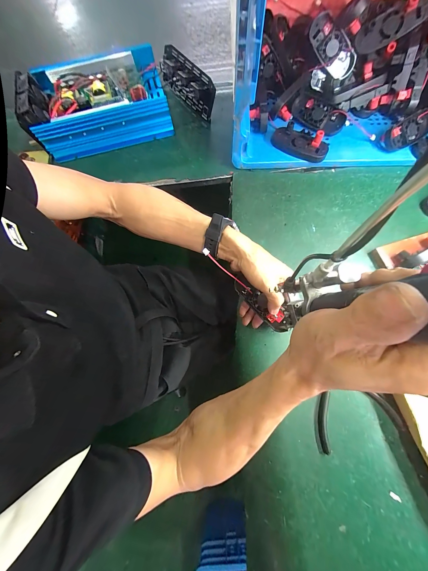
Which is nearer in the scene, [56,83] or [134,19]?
[56,83]

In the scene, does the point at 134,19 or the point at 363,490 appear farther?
the point at 134,19

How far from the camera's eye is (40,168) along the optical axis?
1.050ft

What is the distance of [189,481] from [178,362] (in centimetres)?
20.3

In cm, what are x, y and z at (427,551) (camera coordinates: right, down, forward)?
(28.4, 35.5, 29.2)

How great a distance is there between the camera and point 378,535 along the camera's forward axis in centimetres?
30.0

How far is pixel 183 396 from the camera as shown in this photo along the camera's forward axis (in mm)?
996

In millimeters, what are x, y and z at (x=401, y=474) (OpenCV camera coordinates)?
(275, 277, 321)

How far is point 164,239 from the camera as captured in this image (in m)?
0.392

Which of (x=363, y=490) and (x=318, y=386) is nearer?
(x=318, y=386)

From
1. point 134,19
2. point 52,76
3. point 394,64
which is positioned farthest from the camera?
point 134,19

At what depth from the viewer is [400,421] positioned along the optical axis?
32.6 centimetres

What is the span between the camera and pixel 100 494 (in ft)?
0.638

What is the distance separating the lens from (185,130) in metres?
0.520

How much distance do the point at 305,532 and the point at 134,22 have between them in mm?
1617

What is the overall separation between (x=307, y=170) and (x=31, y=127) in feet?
1.903

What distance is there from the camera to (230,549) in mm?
664

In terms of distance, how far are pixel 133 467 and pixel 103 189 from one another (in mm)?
391

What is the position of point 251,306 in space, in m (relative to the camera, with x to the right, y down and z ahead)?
(0.061, 0.034, 0.359)

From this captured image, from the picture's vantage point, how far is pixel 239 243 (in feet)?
1.101

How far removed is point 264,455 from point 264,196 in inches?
18.29

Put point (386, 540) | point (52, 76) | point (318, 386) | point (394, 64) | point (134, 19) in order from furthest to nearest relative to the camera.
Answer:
point (134, 19) → point (52, 76) → point (394, 64) → point (386, 540) → point (318, 386)

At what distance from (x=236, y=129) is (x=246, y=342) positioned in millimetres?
389
